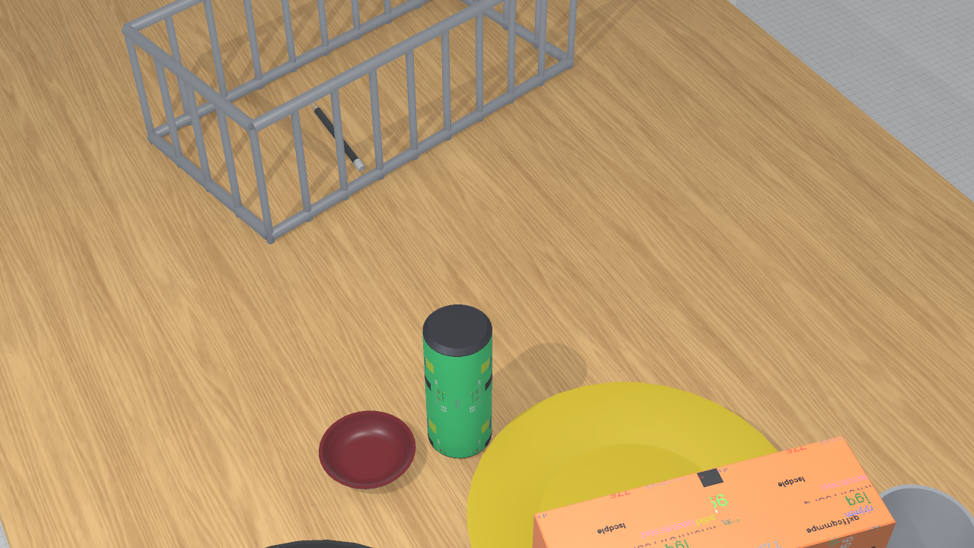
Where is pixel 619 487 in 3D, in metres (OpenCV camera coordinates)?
(0.105, 0.170, 1.030)

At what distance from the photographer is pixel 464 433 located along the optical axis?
3.369ft

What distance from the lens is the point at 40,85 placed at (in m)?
1.407

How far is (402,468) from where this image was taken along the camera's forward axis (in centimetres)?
103.1

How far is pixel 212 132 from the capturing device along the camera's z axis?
53.14 inches

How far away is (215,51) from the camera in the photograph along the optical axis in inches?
52.32

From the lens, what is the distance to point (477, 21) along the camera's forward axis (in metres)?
1.275

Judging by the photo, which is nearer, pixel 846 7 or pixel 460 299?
pixel 460 299

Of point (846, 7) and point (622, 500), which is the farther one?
point (846, 7)

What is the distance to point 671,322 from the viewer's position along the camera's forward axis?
3.809 ft

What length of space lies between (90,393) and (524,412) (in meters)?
0.371

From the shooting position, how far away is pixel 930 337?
114.8cm

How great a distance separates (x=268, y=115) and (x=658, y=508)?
0.600m

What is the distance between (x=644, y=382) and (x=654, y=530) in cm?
44.6

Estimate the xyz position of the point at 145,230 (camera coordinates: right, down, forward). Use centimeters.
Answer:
(-32.9, -4.2, 124.5)

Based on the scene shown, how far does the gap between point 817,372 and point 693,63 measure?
1.486 feet
